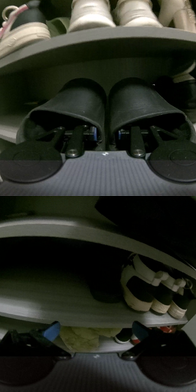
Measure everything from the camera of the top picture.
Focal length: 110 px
I need to know which is nearer the camera, the spot at (140, 147) or the spot at (77, 130).

spot at (140, 147)

What depth does the camera see the spot at (35, 142) at? Answer in centimetres. Number only.

6.3

depth of the spot at (82, 158)
Answer in centimetres. Number only.

5.4

The spot at (80, 161) is how far from the camera? Answer in centimetres. Number only.

5.1

Quick check: how far is the spot at (77, 130) from the spot at (80, 161)? Answer in centimetres. Number only.

3.9

What's the range from the camera to the spot at (154, 151)? Answer in centimetres. Number only.

5.3

please estimate depth for the spot at (58, 156)
Answer in centimetres. Number only.

5.3

